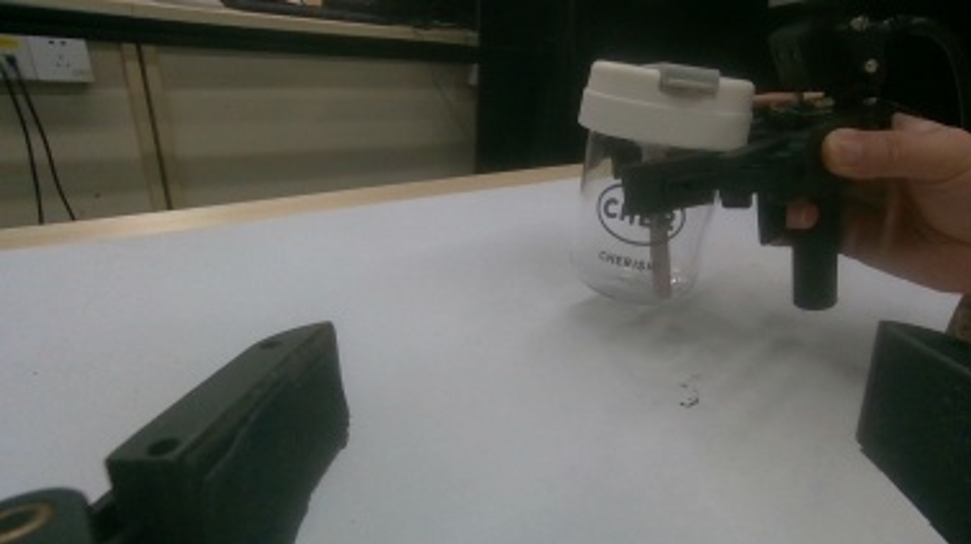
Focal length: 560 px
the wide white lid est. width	3 centimetres
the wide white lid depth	24 centimetres
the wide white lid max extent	8 centimetres
